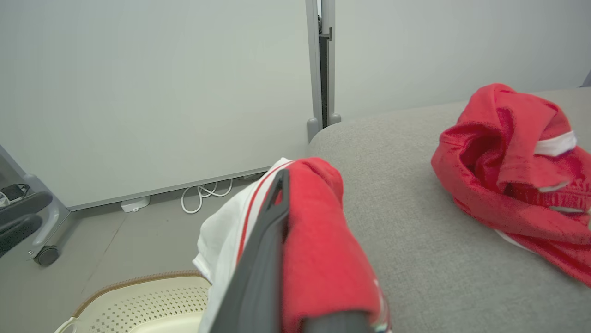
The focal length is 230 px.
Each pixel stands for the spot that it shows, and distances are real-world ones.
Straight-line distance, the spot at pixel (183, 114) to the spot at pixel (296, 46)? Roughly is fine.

388 mm

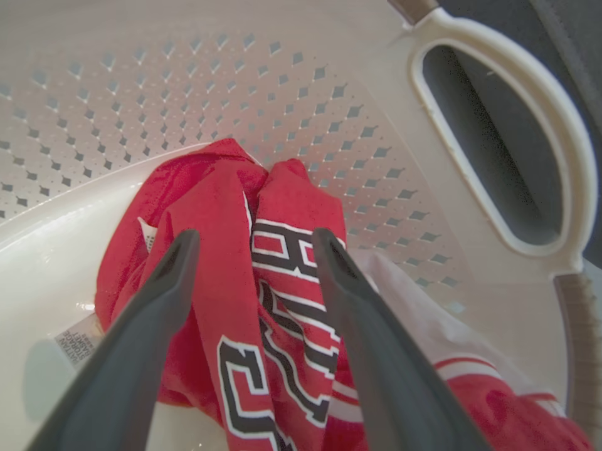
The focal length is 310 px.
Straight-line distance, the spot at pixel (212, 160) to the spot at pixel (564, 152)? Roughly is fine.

171 mm

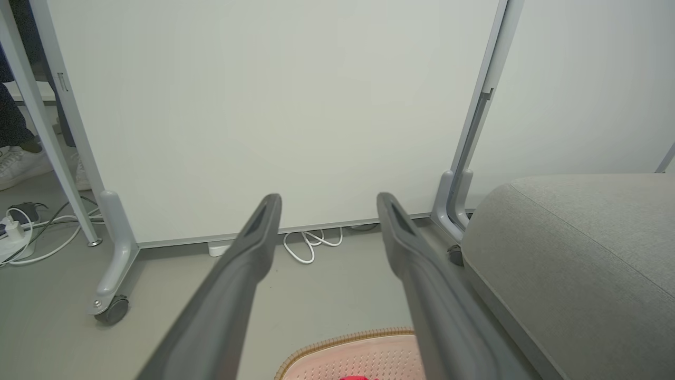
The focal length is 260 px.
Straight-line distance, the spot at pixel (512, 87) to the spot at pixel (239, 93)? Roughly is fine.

767 mm

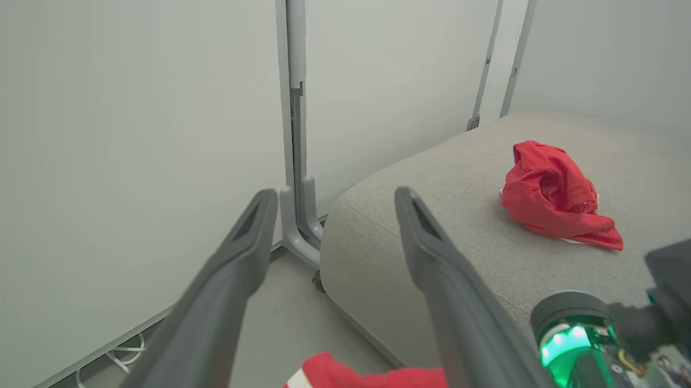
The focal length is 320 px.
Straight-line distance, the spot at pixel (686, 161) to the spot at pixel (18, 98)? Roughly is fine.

1384 mm

